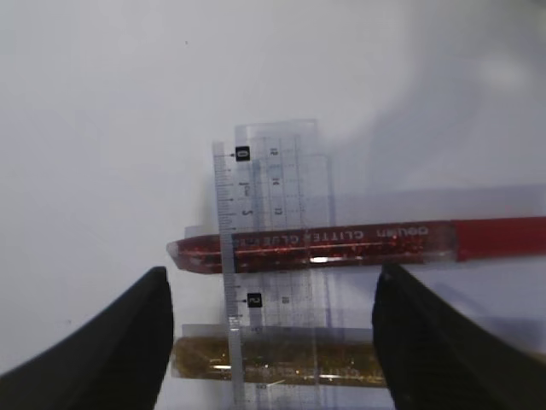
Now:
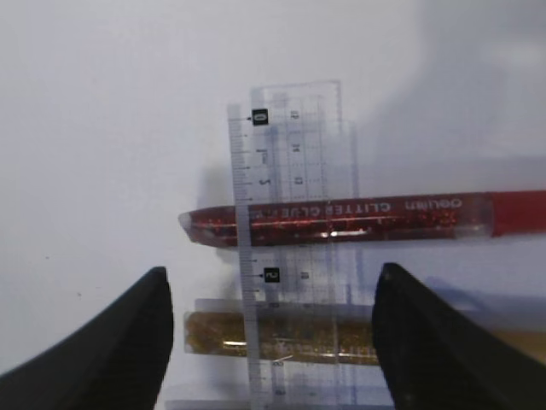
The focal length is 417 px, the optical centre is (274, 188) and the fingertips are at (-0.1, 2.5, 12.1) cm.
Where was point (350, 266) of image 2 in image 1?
[328, 290]
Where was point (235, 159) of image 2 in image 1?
[219, 191]
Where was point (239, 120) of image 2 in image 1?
[223, 156]
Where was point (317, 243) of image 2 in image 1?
[297, 269]
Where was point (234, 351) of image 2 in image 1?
[219, 375]
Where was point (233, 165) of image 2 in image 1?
[218, 197]
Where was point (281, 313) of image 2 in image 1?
[264, 336]
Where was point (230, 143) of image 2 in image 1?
[215, 176]
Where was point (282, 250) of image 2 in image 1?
[264, 276]
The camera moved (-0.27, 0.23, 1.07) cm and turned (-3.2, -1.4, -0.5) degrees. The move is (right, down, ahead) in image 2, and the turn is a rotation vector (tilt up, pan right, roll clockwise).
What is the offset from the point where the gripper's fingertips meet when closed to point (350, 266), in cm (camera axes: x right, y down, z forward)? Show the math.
Match in image 1: (328, 290)
Lens distortion: small
Without the rotation = (328, 290) rotated by (3.2, 1.4, 0.5) degrees = (337, 266)
Parallax in x = 337 - 350 = -13 px
Pixels from centre = 337 - 274 = 63 px
Depth = (focal length * move right - pixels from centre * move ahead) / parallax = (417 * (-0.27) - 63 * 1.07) / (-13) = (-112.59 - 67.41) / (-13) = -180 / (-13) = 13.8 cm
Right of the camera = (x - centre x) * depth / focal length = (350 - 274) * 13.8 / 417 = 2.5 cm
Down from the camera = (y - centre y) * depth / focal length = (266 - 188) * 13.8 / 417 = 2.6 cm
Offset = (right, down, depth) - fingertips = (2.5, 2.6, 13.8) - (-0.1, 2.5, 12.1) = (2.6, 0.1, 1.7) cm
Is that point where the fingertips would close? maybe
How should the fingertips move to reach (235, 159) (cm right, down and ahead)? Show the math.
Match in image 1: (219, 191)
Lens distortion: small
Without the rotation = (219, 191) rotated by (3.2, 1.4, 0.5) degrees = (229, 167)
Parallax in y = 167 - 159 = 8 px, too small to triangulate
Estimated depth ~ 13.7 cm
Right of the camera = (x - centre x) * depth / focal length = (235 - 274) * 13.7 / 417 = -1.3 cm
Down from the camera = (y - centre y) * depth / focal length = (159 - 188) * 13.7 / 417 = -1.0 cm
Offset = (right, down, depth) - fingertips = (-1.3, -1.0, 13.7) - (-0.1, 2.5, 12.1) = (-1.2, -3.5, 1.6) cm
Is that point where the fingertips would close? no
